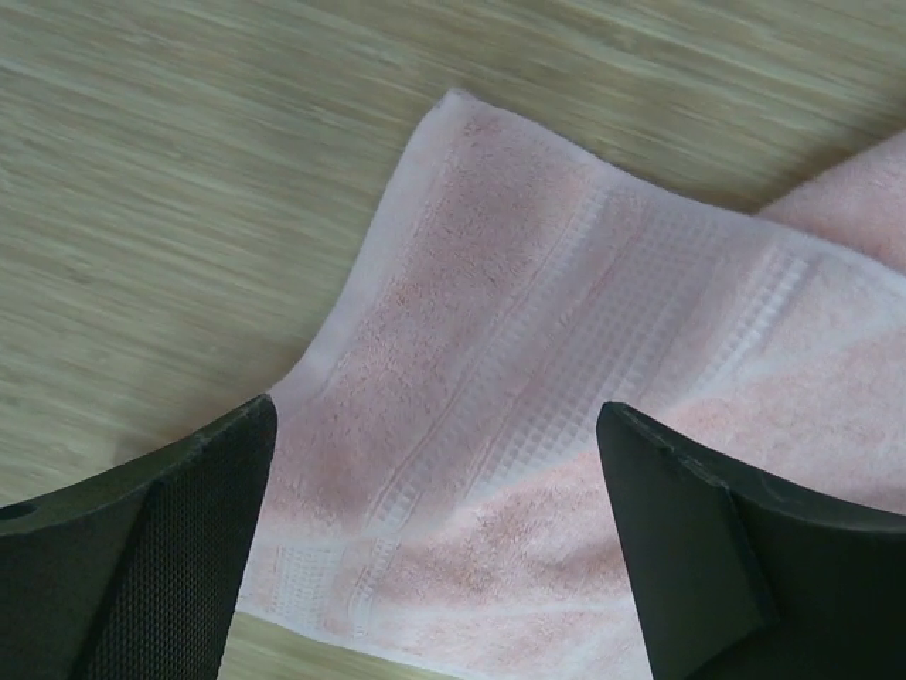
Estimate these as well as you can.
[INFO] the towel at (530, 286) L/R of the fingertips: right
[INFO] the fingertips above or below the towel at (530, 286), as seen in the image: below
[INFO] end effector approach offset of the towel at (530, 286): 6.3 cm
